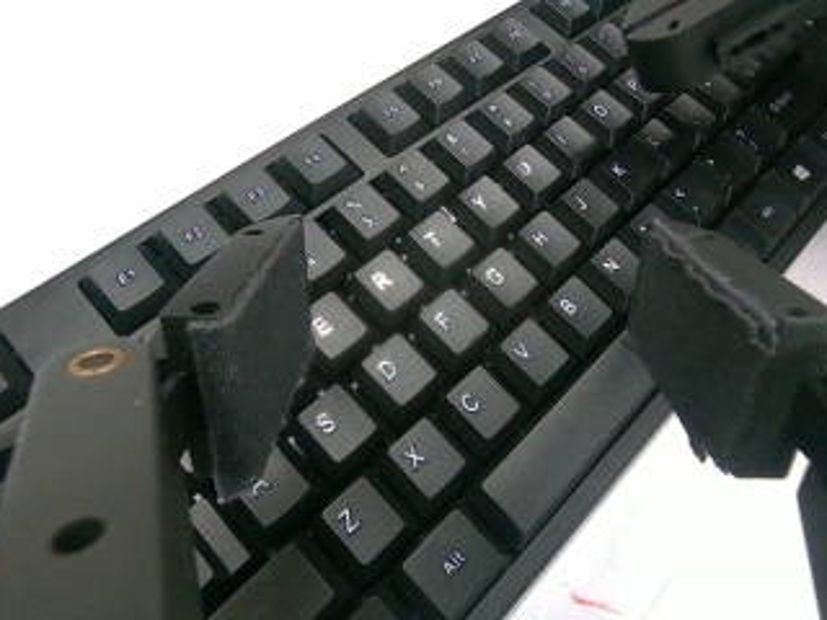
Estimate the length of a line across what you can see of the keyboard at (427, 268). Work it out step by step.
Physical size ≈ 13.0 cm
Endpoints: (334, 112), (577, 520)
Size in the image = sqrt((577 - 334)^2 + (520 - 112)^2) = 475 px
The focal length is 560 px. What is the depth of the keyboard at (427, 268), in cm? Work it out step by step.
Distance from the camera = focal length * physical size / size in the image = 560 * 13.0 / 475 = 15.3 cm
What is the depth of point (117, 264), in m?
0.133
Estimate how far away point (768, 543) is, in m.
0.146
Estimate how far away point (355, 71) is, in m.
0.201
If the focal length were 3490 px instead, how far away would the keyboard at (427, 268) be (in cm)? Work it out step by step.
Distance from the camera = focal length * physical size / size in the image = 3490 * 13.0 / 475 = 95.5 cm
